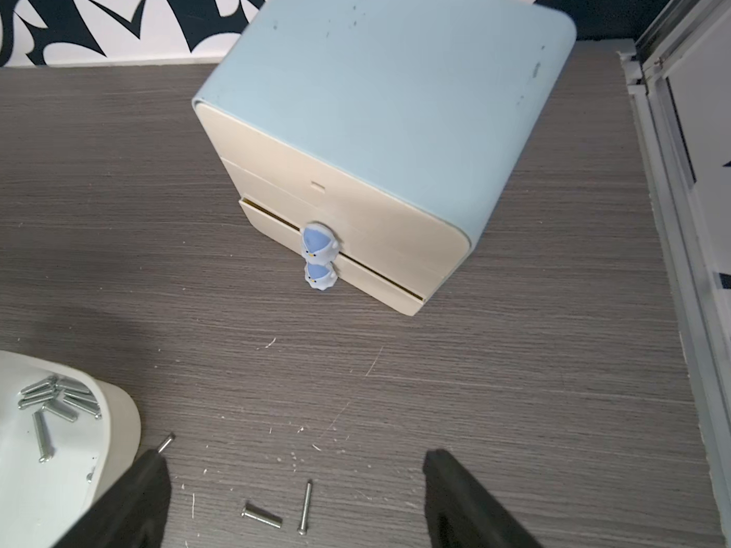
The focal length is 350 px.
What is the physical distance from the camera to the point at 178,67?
0.395 meters

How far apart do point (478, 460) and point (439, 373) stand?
0.064 m

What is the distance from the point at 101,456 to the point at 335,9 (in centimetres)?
30.8

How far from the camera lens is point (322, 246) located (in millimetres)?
237

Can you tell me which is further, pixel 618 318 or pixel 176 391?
pixel 618 318

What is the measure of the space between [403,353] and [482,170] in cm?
17.4

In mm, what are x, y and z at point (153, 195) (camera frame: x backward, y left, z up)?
(-342, 228, 78)

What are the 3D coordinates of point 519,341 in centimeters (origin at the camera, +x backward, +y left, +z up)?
(-32.0, -12.5, -5.2)

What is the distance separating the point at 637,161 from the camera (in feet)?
1.249

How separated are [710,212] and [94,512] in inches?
20.34

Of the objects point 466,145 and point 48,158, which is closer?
point 466,145

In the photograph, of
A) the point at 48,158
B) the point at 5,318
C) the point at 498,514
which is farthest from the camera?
the point at 48,158

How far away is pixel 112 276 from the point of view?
314 millimetres

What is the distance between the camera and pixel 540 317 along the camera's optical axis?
327 millimetres

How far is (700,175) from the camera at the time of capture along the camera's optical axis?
409 mm

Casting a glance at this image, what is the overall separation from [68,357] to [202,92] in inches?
10.83

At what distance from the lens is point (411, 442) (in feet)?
0.954

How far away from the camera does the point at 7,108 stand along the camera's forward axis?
368 millimetres

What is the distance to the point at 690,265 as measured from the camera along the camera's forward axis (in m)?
0.396

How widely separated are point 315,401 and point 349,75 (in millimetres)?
229

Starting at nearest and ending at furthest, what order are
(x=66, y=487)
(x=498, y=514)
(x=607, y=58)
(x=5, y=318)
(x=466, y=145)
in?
(x=498, y=514) → (x=466, y=145) → (x=66, y=487) → (x=5, y=318) → (x=607, y=58)

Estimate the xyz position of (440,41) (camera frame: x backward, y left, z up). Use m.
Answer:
(-0.200, -0.040, 0.120)
